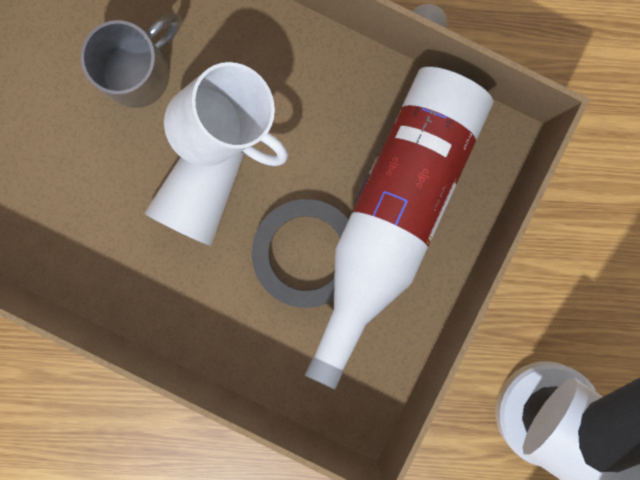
(1) How far is the cup at <195, 197> from where the picture was taken? Round it.
Solution: 1.05m.
(2) What's the range from the camera to the spot at <199, 192>? Round it.
Solution: 1.05m.
(3) what depth is the spot at <543, 400> at
Round it.
Solution: 1.04m.
(4) If I drew a straight line from the cup at <195, 197> to the mug at <225, 116>, how long would it be? Round it.
Solution: 0.08m.
(5) How far from the camera would you say the mug at <225, 116> is? Round it.
Solution: 1.06m.
